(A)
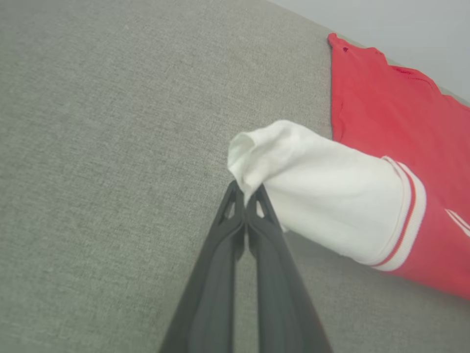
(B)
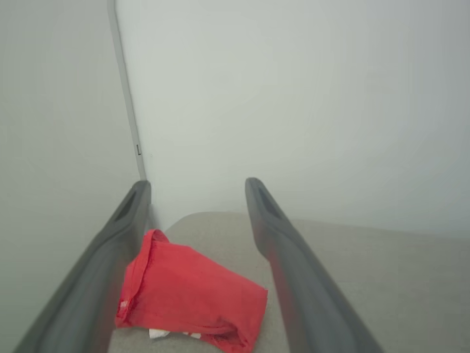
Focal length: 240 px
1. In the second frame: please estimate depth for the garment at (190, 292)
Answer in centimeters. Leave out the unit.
27.6
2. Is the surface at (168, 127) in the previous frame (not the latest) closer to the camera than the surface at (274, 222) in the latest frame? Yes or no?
no
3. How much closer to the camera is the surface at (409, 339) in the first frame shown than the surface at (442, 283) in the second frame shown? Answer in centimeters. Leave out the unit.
16.7
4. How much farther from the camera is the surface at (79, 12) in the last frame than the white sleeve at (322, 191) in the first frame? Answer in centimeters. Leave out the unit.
41.9
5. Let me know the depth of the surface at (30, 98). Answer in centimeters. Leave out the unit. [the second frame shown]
44.7
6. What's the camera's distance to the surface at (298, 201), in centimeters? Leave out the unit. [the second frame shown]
69.6
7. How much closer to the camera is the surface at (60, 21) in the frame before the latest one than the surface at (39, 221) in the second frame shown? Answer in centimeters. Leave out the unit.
25.6
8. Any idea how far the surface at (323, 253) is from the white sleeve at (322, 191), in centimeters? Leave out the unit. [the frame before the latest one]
9.1
